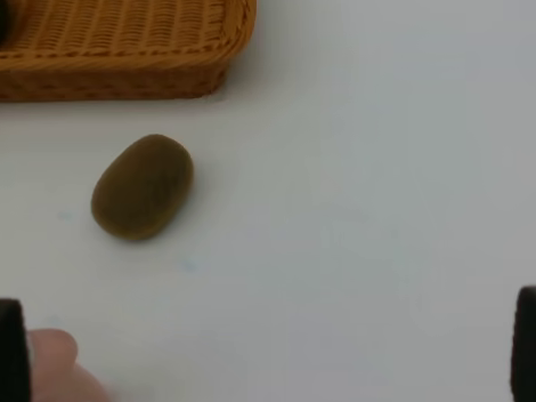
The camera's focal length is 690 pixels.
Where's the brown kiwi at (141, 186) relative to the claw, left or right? left
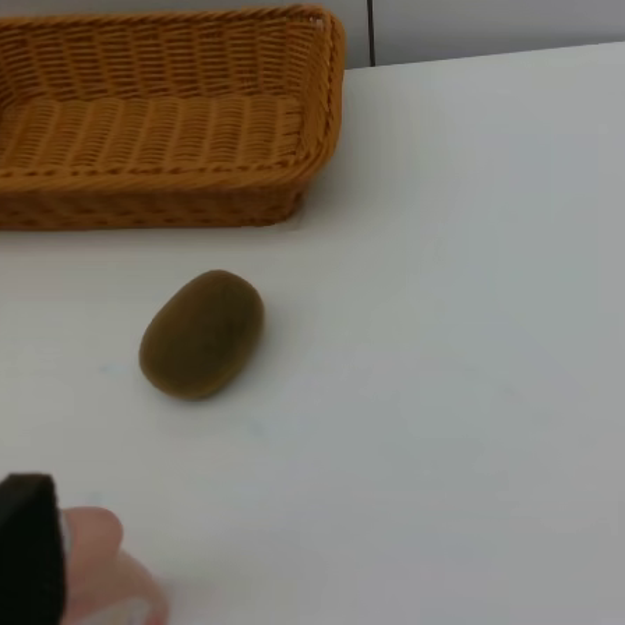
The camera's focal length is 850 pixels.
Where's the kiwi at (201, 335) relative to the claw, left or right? left
